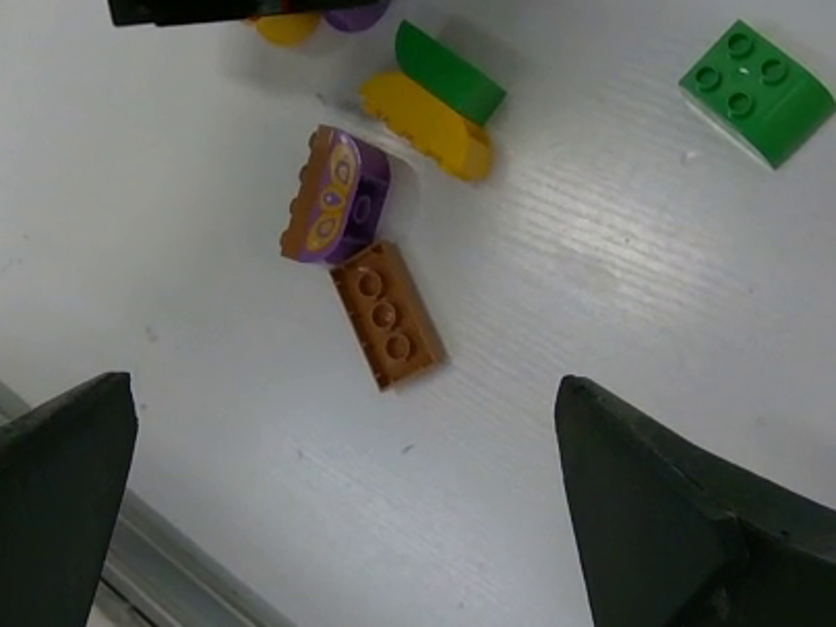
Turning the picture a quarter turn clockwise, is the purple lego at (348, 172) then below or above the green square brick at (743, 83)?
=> Above
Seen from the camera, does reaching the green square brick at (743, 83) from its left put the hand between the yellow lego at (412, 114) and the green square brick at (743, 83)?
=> Yes
